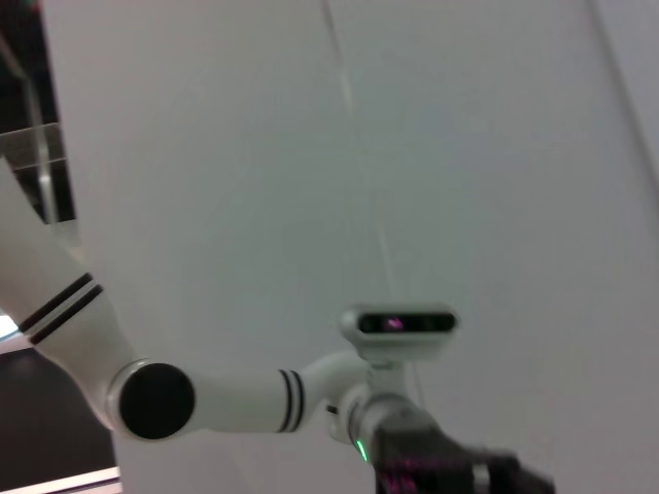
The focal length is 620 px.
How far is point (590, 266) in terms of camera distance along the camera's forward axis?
87.7 centimetres

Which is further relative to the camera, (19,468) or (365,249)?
(19,468)

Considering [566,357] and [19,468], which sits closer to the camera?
[566,357]

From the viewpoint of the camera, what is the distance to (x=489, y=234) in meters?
0.872

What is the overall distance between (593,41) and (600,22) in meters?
0.031

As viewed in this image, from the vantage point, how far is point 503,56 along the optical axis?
2.961 ft

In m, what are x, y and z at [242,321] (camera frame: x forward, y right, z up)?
(0.826, -0.125, -0.097)

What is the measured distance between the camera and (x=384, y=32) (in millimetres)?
893

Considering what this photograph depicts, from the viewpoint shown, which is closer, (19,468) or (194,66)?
(194,66)

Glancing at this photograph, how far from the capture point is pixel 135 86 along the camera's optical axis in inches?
33.59

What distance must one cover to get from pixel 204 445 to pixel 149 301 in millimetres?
197

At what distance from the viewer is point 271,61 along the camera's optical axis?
2.869 feet

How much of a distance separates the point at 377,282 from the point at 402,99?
26.3 centimetres

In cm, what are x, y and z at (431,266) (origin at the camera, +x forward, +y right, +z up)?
(86.0, 13.2, -2.4)

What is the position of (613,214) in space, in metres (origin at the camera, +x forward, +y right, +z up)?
(0.887, 0.390, 0.048)

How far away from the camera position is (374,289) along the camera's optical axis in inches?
33.39

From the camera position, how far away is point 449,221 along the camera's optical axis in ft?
2.853

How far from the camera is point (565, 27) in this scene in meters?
0.914

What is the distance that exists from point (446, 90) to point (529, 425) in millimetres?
476

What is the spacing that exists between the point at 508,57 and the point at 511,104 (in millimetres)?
70

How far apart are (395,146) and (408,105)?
6.2cm
